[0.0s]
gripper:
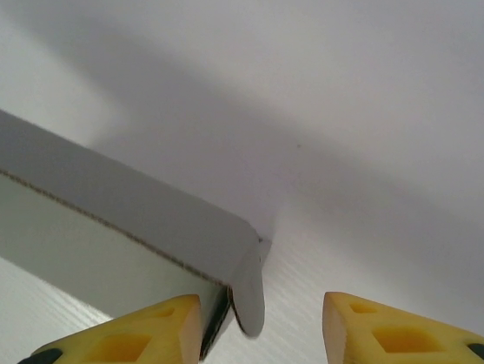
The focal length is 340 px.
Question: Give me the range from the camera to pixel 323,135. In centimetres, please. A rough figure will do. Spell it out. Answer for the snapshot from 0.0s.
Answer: twenty-three centimetres

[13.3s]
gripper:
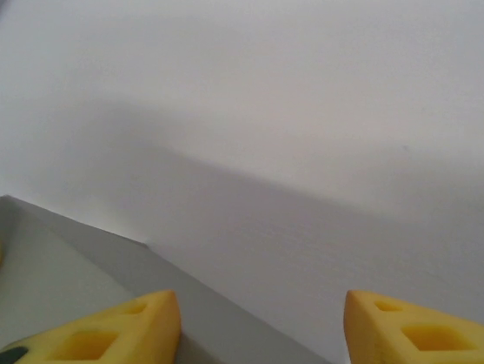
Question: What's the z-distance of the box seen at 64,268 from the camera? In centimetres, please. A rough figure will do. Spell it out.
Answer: fourteen centimetres

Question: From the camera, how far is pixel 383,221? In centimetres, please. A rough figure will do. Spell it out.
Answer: seventeen centimetres

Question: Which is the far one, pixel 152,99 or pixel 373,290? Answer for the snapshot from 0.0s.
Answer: pixel 152,99

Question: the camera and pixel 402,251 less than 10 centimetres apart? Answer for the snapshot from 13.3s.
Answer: no

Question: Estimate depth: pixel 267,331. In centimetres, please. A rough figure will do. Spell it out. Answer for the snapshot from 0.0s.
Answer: twenty-one centimetres

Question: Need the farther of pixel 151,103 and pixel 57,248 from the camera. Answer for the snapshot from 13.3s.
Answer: pixel 151,103

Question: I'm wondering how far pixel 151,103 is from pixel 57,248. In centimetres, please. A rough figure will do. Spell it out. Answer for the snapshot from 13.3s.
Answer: sixteen centimetres

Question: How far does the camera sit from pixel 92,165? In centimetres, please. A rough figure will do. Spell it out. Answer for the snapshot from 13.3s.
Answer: twenty-nine centimetres

